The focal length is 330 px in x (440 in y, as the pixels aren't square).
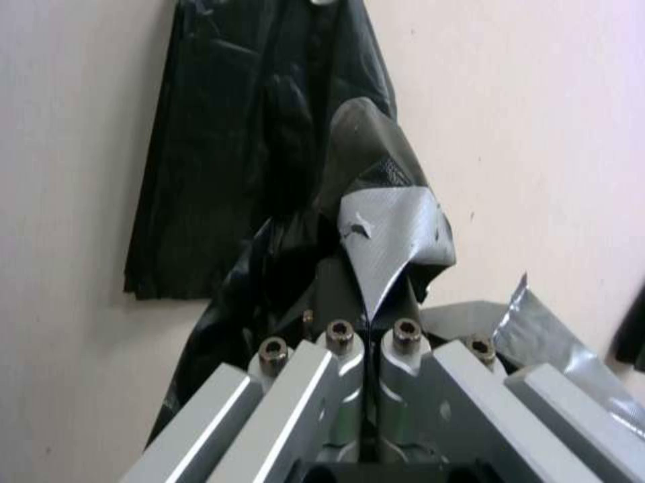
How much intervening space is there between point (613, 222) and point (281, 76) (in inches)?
39.12

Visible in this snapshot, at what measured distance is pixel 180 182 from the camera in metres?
0.361

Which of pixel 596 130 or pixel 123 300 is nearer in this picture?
pixel 123 300

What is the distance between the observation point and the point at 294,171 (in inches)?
16.58

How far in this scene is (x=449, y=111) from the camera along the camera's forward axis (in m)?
0.554

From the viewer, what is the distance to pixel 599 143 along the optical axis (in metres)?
0.753

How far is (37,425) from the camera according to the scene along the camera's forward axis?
43.4cm

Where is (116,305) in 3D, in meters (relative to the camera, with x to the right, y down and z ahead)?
(-0.273, 0.062, 0.427)

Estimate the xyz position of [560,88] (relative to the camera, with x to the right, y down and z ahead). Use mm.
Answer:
(471, -233, 650)

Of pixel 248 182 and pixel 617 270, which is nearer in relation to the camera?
pixel 248 182

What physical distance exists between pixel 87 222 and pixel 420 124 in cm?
48.2

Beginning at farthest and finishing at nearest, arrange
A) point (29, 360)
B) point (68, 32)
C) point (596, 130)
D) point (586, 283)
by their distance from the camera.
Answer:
point (586, 283) → point (596, 130) → point (29, 360) → point (68, 32)

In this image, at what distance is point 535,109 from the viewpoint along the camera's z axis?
63.8 cm

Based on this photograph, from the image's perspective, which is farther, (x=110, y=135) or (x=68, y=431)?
(x=68, y=431)

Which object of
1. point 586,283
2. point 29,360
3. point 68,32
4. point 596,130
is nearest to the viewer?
point 68,32

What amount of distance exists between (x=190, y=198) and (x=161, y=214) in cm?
3.3

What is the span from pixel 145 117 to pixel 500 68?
1.852ft

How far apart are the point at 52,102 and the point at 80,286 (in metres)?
0.166

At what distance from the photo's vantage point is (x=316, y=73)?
1.303 feet

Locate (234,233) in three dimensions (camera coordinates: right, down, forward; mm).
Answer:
(-115, -9, 420)

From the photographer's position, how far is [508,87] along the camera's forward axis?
592mm

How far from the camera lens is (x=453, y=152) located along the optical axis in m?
0.585

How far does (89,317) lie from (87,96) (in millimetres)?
208
